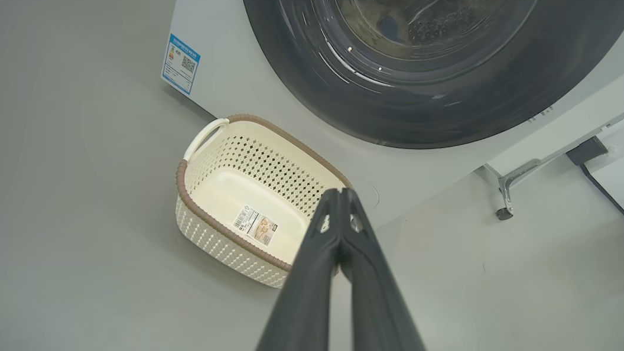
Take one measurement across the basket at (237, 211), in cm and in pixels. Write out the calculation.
Actual size ≈ 24.5 cm
Opposite edges: (209, 253), (290, 136)
Size in pixels = √((290 - 209)² + (253 - 136)²) = 142 px
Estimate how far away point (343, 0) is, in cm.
45.5
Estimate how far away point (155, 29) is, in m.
0.730
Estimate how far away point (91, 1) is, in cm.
66.6
